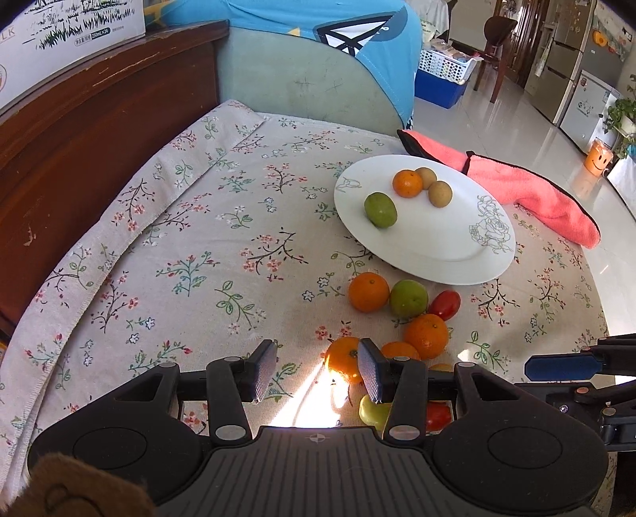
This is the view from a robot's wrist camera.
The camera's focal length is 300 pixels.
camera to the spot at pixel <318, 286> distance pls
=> 9.3 inches
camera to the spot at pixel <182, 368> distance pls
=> 7.3 inches
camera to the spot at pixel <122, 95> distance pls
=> 8.1 inches
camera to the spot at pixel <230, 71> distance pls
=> 15.3 inches
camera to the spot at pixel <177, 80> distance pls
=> 11.4 inches
